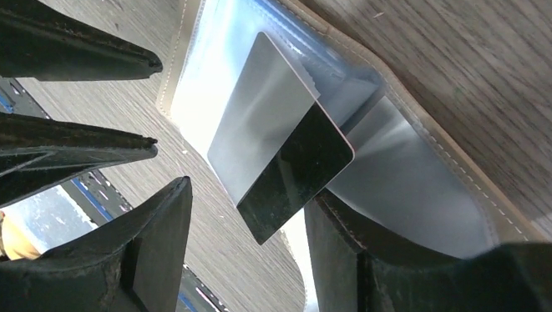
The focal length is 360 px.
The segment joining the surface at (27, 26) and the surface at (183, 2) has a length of 6 cm.
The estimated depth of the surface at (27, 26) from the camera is 12 cm.
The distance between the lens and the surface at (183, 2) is 15 cm.
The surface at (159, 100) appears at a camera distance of 20 cm.
